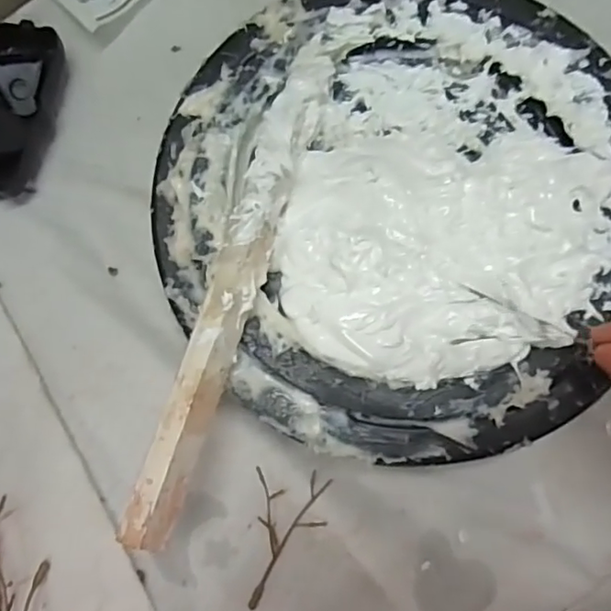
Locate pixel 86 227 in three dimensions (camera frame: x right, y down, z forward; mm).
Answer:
(-138, -50, 347)

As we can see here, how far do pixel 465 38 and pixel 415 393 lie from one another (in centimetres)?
20.1

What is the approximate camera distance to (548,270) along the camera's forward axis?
0.304 m

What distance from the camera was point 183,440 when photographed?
0.837ft

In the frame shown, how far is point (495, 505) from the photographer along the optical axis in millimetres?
324

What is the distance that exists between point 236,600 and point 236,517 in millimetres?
44

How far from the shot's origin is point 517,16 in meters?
0.329

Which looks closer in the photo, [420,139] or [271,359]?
[271,359]

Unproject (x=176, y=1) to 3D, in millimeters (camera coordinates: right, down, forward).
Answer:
(-85, -200, 364)

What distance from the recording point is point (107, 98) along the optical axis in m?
0.357

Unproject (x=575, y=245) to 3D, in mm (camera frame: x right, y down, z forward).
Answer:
(139, -31, 304)

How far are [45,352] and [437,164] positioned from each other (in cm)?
25.4

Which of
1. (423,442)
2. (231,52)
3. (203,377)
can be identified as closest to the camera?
(203,377)

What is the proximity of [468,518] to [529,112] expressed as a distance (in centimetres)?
23.3

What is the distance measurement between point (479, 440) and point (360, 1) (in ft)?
0.823

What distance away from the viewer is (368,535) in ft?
1.027

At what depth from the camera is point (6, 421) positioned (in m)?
0.327

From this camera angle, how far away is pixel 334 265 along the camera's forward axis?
295 millimetres

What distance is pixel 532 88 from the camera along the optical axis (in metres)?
0.328

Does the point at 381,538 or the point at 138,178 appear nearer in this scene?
the point at 381,538

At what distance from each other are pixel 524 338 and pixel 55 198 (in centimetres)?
28.7

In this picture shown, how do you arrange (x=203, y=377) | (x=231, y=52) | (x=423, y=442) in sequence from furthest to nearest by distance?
(x=231, y=52) > (x=423, y=442) > (x=203, y=377)

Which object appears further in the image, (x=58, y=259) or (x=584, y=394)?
(x=58, y=259)
